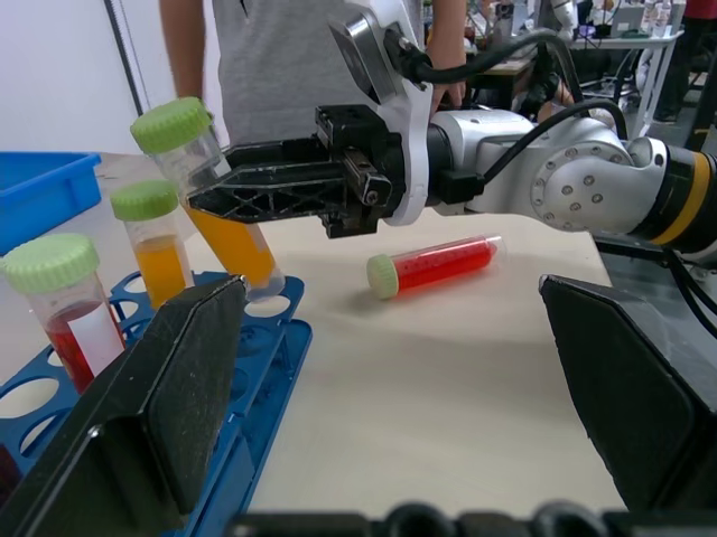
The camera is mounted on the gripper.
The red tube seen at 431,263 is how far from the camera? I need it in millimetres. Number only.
356

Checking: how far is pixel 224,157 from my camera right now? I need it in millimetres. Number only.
225

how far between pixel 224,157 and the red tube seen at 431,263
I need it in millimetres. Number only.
190

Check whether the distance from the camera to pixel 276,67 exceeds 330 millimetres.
Yep

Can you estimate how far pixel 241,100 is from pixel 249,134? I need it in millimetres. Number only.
65

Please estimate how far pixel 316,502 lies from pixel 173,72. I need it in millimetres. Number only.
835

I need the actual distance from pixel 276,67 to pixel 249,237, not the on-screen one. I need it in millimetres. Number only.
665

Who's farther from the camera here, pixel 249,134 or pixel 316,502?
pixel 249,134

